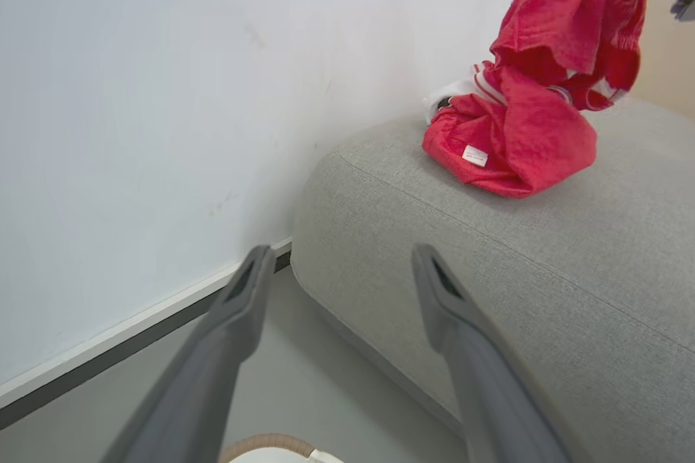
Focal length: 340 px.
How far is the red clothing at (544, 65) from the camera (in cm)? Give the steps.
True span: about 13.5 cm
Endpoints: (499, 35), (606, 107)
Apparent span = sqrt((606 - 499)^2 + (107 - 35)^2) = 129 px
Distance = focal length * true span / apparent span = 340 * 13.5 / 129 = 35.6 cm
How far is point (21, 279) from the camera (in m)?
0.357
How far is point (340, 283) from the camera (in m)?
0.466
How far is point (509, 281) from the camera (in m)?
0.319
